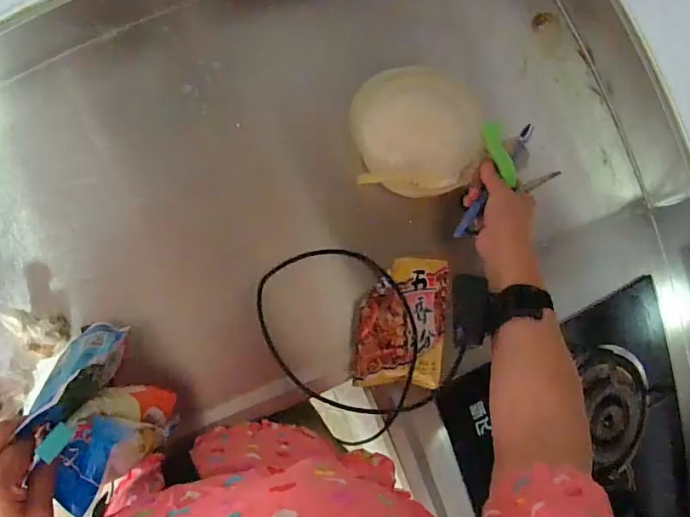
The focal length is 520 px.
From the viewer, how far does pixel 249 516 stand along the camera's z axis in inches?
10.16

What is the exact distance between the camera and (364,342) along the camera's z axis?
58.7cm

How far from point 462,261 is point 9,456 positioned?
22.13 inches

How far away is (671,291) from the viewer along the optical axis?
709mm

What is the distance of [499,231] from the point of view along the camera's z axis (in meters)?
0.54

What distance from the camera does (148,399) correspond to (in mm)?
449

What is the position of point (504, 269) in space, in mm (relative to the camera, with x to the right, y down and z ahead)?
(164, 9, 520)

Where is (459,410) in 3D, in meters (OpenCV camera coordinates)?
(0.157, 0.202, 0.673)

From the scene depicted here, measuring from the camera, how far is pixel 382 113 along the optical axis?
607mm

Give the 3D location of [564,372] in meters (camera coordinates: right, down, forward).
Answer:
(0.200, 0.099, 0.436)

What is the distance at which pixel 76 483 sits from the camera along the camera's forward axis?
340mm

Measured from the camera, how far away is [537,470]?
335mm

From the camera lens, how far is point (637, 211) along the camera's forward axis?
71.1 cm
